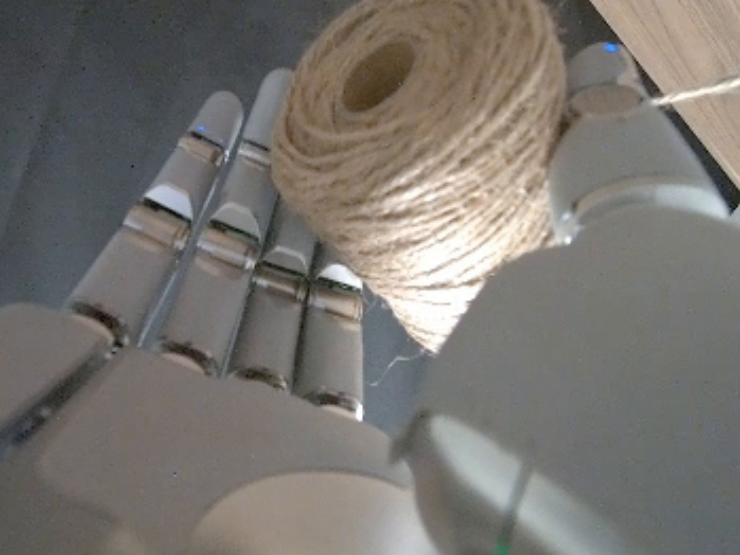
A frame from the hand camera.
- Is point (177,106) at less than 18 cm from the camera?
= No.
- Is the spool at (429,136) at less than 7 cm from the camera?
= No.
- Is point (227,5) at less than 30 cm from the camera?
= No.
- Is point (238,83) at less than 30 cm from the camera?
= No.
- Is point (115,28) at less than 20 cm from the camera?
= No.
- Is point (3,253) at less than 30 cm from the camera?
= No.
